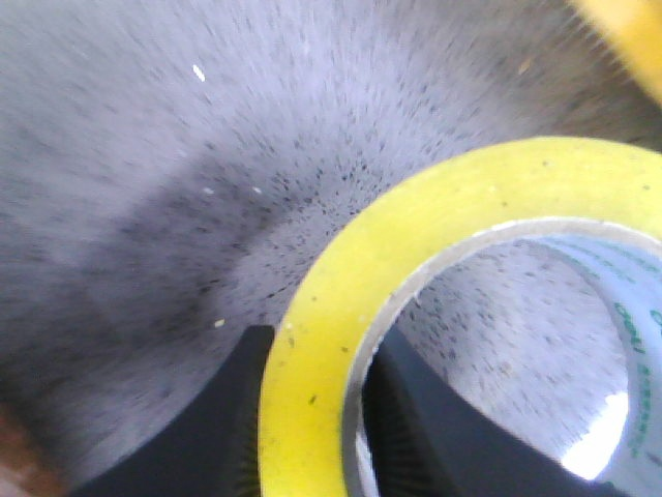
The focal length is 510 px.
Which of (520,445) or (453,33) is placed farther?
(453,33)

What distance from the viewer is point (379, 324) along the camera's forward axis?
0.282 feet

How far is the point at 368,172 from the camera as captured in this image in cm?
22.4

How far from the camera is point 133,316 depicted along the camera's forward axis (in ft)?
0.710

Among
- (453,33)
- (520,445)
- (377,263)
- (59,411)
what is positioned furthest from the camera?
(453,33)

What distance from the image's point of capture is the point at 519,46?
8.77 inches

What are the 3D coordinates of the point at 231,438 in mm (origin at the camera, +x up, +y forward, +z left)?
(-28, 67, 13)

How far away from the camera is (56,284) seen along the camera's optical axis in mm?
217

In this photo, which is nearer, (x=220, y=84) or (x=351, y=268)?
(x=351, y=268)

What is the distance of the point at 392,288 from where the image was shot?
8.6cm

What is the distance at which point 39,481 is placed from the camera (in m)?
0.181

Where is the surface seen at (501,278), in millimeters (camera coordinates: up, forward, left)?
(-23, 220, -73)

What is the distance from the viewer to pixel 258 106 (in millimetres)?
227

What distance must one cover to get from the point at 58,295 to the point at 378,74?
6.58 inches

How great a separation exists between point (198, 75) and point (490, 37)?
131mm

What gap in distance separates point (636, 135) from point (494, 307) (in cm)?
9.3

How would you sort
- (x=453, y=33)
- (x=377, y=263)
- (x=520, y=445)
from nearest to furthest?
(x=520, y=445), (x=377, y=263), (x=453, y=33)

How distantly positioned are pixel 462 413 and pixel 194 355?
0.165 m

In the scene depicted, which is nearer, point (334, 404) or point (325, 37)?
point (334, 404)

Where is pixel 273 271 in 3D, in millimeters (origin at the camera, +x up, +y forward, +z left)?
(-20, 220, 25)

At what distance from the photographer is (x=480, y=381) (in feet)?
0.711

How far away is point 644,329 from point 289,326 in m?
0.088

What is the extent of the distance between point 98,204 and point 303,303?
0.555ft
